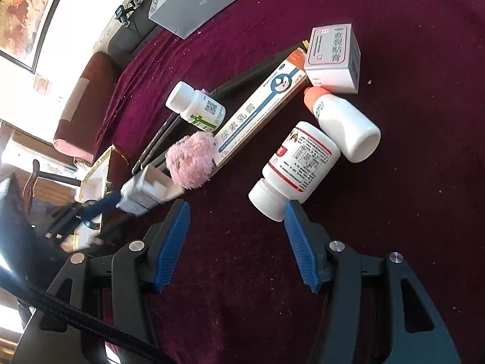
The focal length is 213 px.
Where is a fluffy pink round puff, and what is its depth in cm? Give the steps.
Location: (189, 162)
Opposite edges: (188, 135), (193, 189)
Span in pixels = √((193 - 188)² + (189 - 135)²) = 54 px
Physical span ≈ 4.8 cm
Distance = focal length · physical span / span in pixels = 213 · 4.8 / 54 = 18.9 cm
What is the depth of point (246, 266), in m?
0.15
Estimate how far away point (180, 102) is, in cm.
19.3
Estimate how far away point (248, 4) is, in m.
0.29
